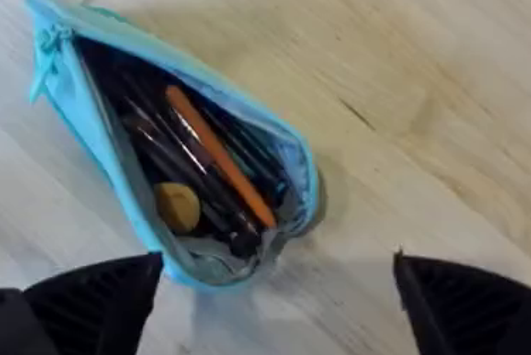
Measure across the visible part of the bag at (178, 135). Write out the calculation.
Actual span ≈ 20.9 cm
Edge pixels: (70, 4), (277, 256)
Apparent span = √((277 - 70)² + (256 - 4)²) = 326 px
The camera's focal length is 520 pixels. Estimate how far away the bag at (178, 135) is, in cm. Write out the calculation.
Distance from the camera = focal length · actual span / apparent span = 520 · 20.9 / 326 = 33.3 cm
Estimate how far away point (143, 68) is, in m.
0.34
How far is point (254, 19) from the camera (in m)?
0.39
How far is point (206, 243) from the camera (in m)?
0.34
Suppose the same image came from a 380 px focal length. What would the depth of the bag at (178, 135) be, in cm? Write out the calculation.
Distance from the camera = focal length · actual span / apparent span = 380 · 20.9 / 326 = 24.4 cm
